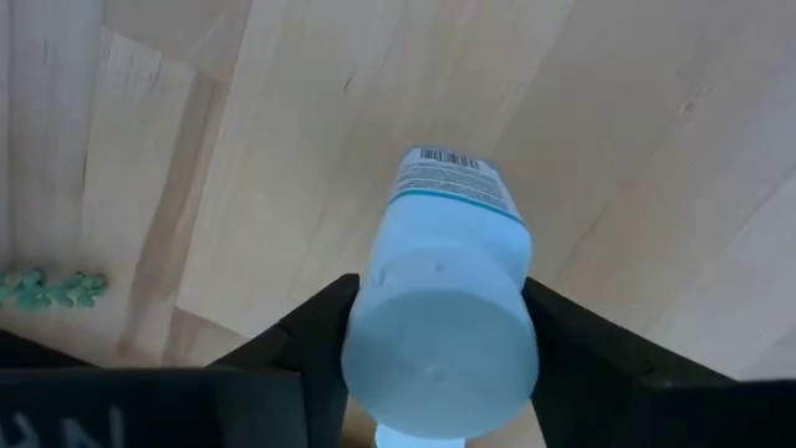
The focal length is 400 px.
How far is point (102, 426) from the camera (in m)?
0.036
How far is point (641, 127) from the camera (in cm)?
13.4
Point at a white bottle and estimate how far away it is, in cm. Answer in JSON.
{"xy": [443, 305], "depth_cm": 7.3}
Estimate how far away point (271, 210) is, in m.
0.161
